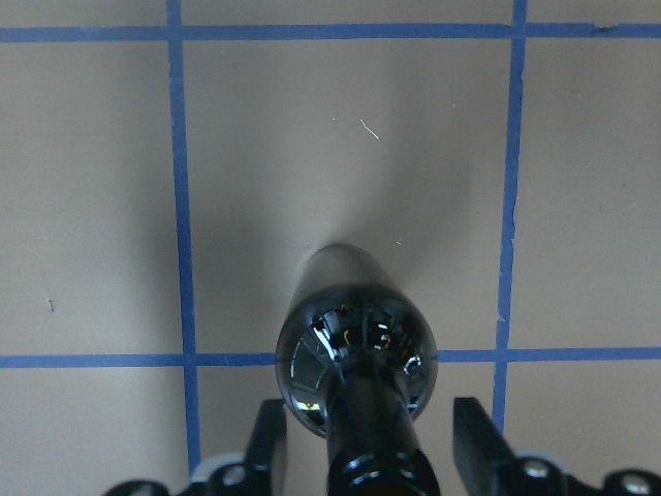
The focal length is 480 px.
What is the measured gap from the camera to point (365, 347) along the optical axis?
19.3cm

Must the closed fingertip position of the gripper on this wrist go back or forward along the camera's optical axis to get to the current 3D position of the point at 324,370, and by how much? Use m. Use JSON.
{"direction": "forward", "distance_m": 0.031}

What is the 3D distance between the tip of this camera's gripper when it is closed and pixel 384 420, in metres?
0.020

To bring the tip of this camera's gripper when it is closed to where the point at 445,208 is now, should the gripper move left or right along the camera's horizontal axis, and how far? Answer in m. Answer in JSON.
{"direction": "right", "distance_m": 0.070}

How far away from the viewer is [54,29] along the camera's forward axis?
33.1 centimetres

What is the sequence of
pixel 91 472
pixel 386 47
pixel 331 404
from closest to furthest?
pixel 331 404, pixel 386 47, pixel 91 472

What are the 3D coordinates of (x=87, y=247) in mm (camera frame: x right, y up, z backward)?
(-185, -2, -354)

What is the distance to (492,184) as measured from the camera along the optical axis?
0.351 m

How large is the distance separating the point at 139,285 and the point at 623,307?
14.54 inches

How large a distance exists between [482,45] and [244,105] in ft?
0.571

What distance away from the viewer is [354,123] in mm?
343

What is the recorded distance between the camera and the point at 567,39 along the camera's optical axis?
0.336 m

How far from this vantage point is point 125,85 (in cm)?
33.7

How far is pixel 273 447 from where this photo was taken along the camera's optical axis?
12.3 cm

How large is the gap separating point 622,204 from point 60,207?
41.5cm

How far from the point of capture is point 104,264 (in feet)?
1.168

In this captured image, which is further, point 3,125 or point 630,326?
point 630,326

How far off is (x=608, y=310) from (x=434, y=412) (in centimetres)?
15.6

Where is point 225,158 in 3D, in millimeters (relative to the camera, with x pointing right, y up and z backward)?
(-80, 62, -346)

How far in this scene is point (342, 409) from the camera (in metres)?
0.153

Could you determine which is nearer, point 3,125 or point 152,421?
point 3,125

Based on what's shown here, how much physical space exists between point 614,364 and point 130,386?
14.91 inches

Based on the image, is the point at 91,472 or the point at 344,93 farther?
the point at 91,472

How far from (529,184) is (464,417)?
10.00 inches

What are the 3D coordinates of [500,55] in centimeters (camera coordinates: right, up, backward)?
(11.6, 13.4, -33.7)

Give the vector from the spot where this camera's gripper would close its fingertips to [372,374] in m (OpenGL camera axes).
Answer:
(0.002, 0.013, -0.014)

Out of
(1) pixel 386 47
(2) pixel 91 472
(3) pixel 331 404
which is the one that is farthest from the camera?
(2) pixel 91 472
